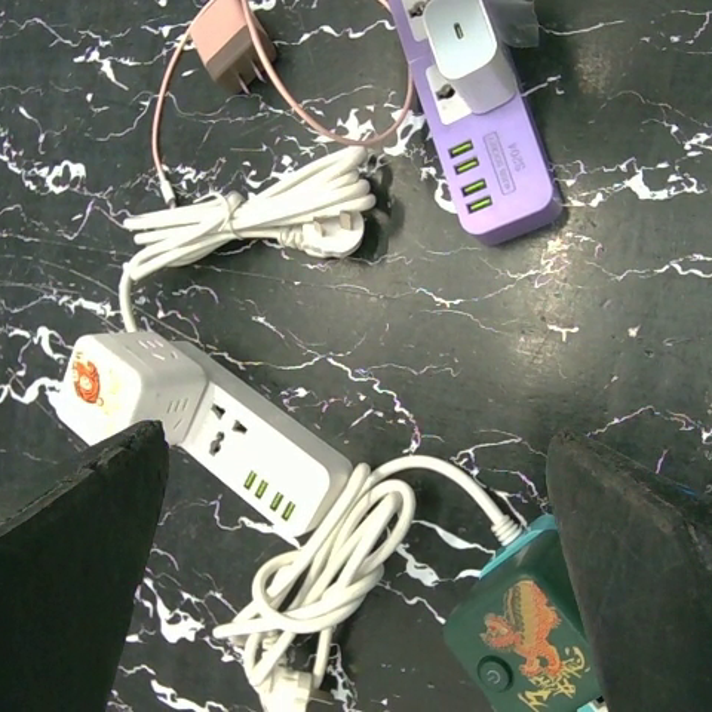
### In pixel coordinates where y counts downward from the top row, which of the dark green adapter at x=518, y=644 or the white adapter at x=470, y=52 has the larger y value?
the dark green adapter

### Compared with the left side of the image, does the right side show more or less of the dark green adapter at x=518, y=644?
more

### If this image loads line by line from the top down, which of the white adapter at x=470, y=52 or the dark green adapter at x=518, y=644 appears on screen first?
the white adapter

